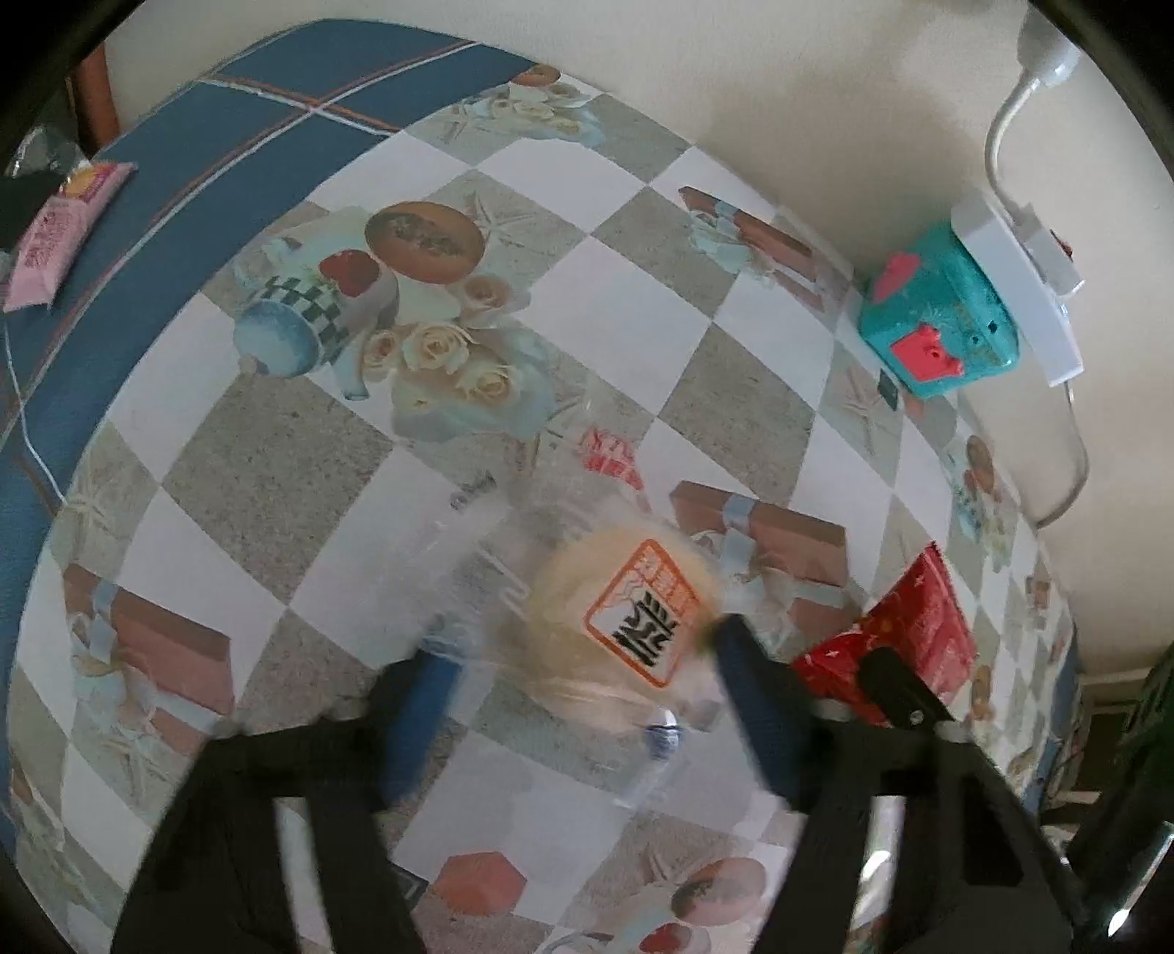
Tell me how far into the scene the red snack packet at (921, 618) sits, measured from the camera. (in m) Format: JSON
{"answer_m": 0.138}
